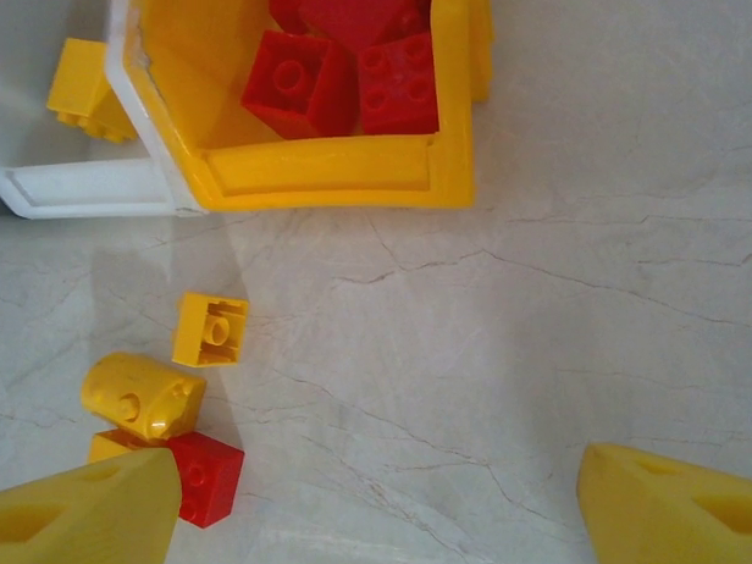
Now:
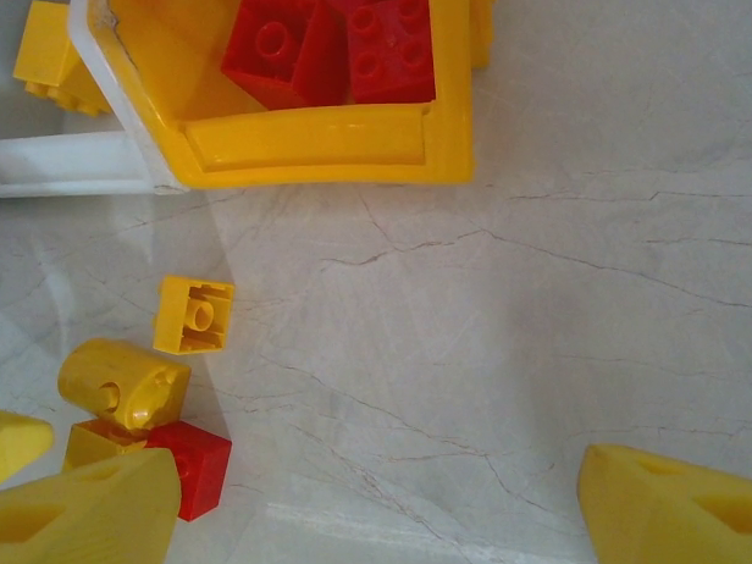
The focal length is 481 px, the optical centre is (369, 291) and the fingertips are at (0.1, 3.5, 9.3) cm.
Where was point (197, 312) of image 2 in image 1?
[214, 327]
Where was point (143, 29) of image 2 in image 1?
[173, 68]
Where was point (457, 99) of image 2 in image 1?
[458, 131]
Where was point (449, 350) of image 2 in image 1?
[453, 364]
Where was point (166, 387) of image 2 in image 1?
[183, 399]
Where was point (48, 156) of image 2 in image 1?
[77, 181]
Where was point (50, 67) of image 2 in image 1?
[81, 99]
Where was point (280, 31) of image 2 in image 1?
[296, 68]
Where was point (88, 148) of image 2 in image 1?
[116, 174]
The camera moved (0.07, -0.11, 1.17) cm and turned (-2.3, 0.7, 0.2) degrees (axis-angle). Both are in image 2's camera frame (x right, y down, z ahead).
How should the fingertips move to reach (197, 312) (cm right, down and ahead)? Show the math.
Same point in image 1: (214, 327)
Lens distortion: small
With the camera's turn undone = (214, 327) rotated by (2.3, -0.7, -0.2) degrees = (208, 308)
Parallax in x = 208 − 197 = 11 px
Pixels from centre = 208 − 369 = -161 px
Depth = (focal length × move right − pixels from centre × move ahead) / parallax = (481 × 0.07 − (-161) × 1.17) / 11 = (33.67 − (-188.37)) / 11 = 222.04 / 11 = 20.2 cm
Right of the camera = (x − centre x) × depth / focal length = (197 − 369) × 20.2 / 481 = -7.2 cm
Down from the camera = (y − centre y) × depth / focal length = (312 − 291) × 20.2 / 481 = 0.9 cm
From the fingertips = (right, down, depth) − fingertips = (-7.2, 0.9, 20.2) − (0.1, 3.5, 9.3) = (-7.3, -2.6, 10.9) cm
Between the fingers? no
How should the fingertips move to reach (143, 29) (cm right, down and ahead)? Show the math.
Same point in image 1: (173, 68)
Lens distortion: small
With the camera's turn undone = (173, 68) rotated by (2.3, -0.7, -0.2) degrees = (161, 44)
Parallax in x = 161 − 143 = 18 px
Pixels from centre = 161 − 369 = -208 px
Depth = (focal length × move right − pixels from centre × move ahead) / parallax = (481 × 0.07 − (-208) × 1.17) / 18 = (33.67 − (-243.36)) / 18 = 277.03 / 18 = 15.4 cm
Right of the camera = (x − centre x) × depth / focal length = (143 − 369) × 15.4 / 481 = -7.2 cm
Down from the camera = (y − centre y) × depth / focal length = (29 − 291) × 15.4 / 481 = -8.4 cm
From the fingertips = (right, down, depth) − fingertips = (-7.2, -8.4, 15.4) − (0.1, 3.5, 9.3) = (-7.3, -11.9, 6.1) cm
Between the fingers? no
